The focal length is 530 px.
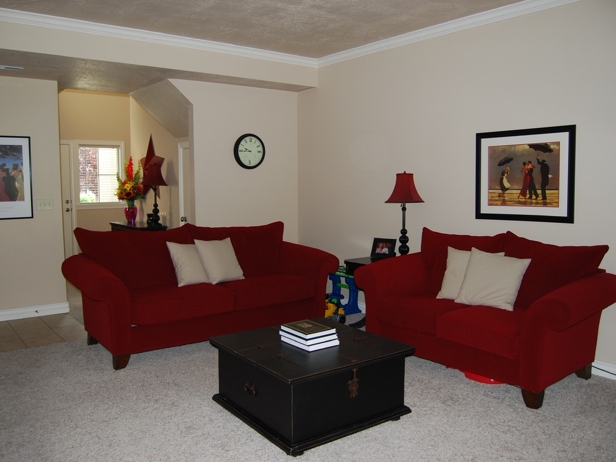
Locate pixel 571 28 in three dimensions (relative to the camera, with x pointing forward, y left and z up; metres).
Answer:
(3.82, -1.88, 1.45)

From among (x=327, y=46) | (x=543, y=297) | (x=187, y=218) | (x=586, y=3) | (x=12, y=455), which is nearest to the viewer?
(x=12, y=455)

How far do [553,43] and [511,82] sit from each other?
0.40m

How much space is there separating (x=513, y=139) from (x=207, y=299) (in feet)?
8.95

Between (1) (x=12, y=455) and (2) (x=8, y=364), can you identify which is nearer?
(1) (x=12, y=455)

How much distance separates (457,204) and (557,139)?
1000 mm

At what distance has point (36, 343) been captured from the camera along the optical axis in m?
4.52

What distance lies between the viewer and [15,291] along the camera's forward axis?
211 inches

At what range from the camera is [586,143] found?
149 inches

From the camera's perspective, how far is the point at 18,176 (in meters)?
5.27

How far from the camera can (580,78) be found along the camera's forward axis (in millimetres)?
3800

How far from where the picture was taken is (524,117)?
163 inches

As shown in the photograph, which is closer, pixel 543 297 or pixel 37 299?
pixel 543 297

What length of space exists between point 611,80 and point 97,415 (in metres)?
3.96

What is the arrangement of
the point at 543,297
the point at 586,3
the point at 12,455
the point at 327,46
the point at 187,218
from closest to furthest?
the point at 12,455 → the point at 543,297 → the point at 586,3 → the point at 327,46 → the point at 187,218

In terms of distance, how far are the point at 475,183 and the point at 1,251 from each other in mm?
4601

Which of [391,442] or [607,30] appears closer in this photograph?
[391,442]

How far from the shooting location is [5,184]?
17.2 feet

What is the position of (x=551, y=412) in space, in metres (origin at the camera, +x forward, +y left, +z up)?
(3.14, -1.43, -1.07)

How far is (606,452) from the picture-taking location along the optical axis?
268 centimetres

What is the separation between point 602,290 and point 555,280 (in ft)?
1.06

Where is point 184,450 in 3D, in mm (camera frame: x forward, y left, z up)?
(2697, 634, -1124)

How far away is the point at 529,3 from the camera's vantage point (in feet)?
13.1
